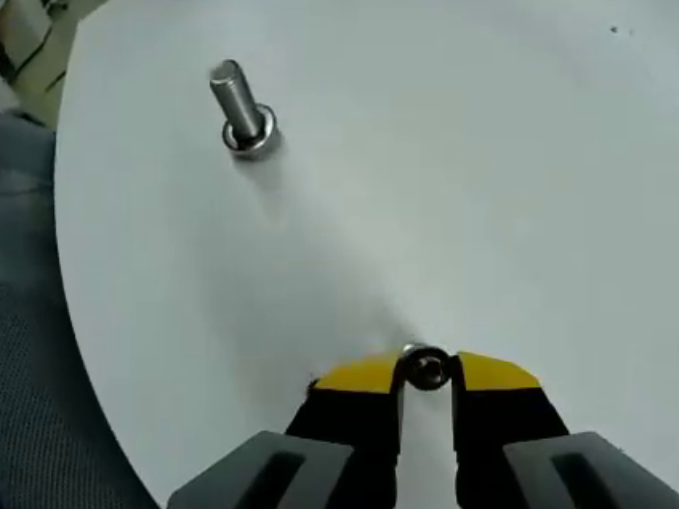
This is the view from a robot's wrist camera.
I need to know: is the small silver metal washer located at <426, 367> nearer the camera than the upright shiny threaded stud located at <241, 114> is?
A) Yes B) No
A)

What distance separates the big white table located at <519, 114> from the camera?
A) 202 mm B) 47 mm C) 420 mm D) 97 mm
A)

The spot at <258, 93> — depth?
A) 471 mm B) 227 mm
B)

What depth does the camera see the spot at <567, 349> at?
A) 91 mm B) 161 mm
B)

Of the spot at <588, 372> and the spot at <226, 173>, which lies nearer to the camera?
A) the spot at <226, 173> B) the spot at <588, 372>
B)

